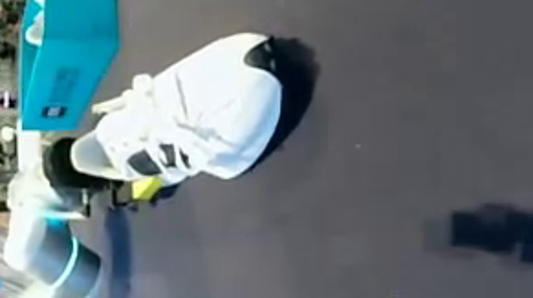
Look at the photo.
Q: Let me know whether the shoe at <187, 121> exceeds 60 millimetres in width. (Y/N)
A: Y
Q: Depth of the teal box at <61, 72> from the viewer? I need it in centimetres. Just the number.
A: 63.0
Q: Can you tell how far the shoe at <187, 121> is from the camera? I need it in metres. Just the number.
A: 0.312
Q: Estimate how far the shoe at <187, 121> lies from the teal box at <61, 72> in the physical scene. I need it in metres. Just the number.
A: 0.453
